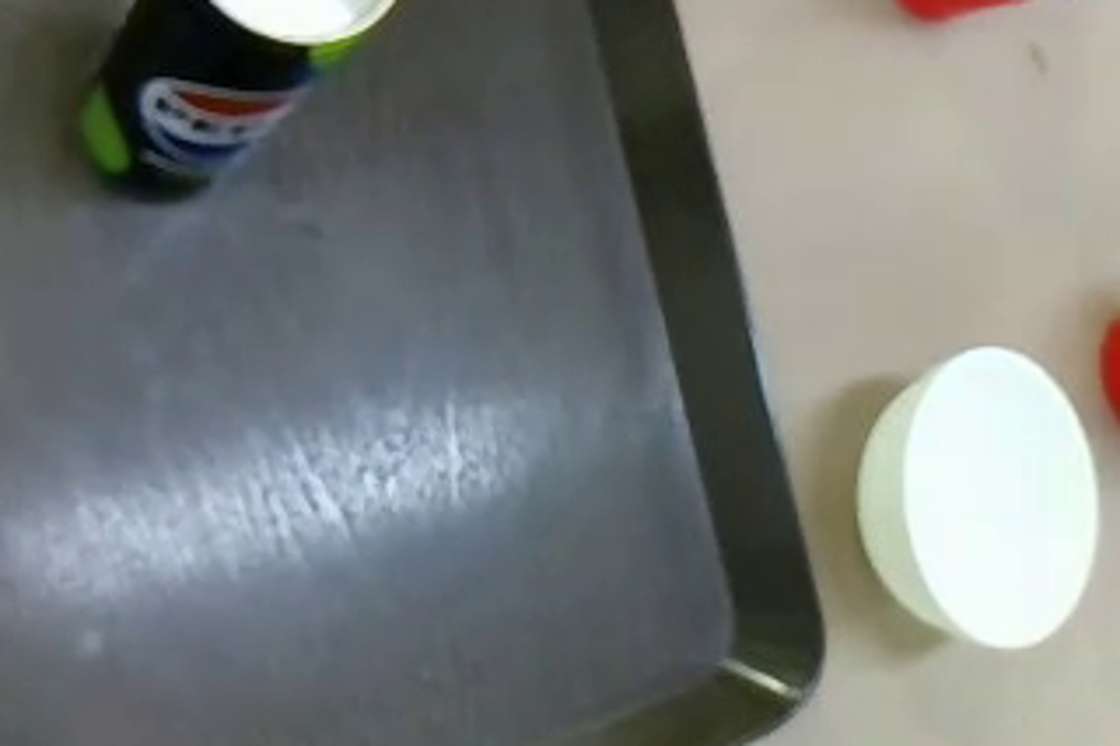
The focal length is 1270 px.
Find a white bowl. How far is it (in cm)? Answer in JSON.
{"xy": [978, 485], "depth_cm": 46.4}
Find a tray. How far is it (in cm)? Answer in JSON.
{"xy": [334, 492], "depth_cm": 35.1}
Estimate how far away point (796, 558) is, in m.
0.426
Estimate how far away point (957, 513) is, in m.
0.452
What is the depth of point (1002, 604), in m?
0.458
